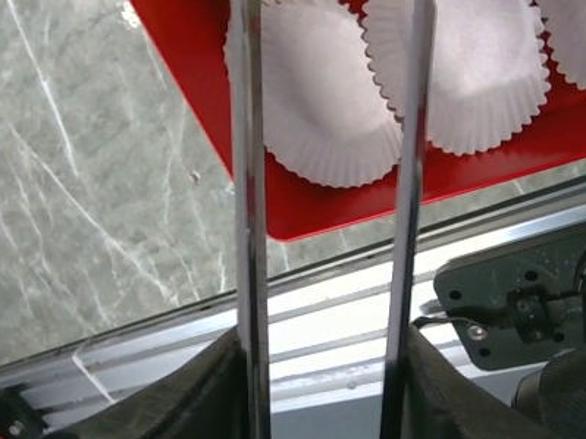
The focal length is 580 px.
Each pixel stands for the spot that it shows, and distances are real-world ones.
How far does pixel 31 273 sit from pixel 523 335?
338 millimetres

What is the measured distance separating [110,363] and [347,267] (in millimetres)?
227

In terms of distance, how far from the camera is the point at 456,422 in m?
0.081

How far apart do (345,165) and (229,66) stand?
0.067 meters

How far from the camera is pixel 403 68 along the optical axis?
0.780ft

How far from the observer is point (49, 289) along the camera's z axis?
43.1 cm

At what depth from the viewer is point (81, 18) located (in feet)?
1.009

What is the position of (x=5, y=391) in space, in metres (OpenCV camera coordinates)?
(-0.254, 0.153, 0.522)

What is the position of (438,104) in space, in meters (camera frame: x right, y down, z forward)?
(0.065, -0.051, 0.258)

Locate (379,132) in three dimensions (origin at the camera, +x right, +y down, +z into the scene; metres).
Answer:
(0.041, -0.041, 0.274)

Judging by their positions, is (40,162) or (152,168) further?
(40,162)

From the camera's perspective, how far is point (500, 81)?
0.796 feet

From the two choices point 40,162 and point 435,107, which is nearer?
point 435,107

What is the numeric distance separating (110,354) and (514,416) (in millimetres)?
403

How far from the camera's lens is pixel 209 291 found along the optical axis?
0.372 meters

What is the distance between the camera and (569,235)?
25.6 centimetres

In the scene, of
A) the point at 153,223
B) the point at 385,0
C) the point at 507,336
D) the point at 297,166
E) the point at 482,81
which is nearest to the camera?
the point at 385,0

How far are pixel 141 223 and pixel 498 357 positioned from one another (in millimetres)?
225

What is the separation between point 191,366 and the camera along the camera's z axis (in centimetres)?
11.3

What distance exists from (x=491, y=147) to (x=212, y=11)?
0.429ft

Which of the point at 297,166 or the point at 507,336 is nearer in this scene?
the point at 297,166

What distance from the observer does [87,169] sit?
0.357m

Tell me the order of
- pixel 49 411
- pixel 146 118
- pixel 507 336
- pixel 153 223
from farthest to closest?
1. pixel 49 411
2. pixel 153 223
3. pixel 146 118
4. pixel 507 336
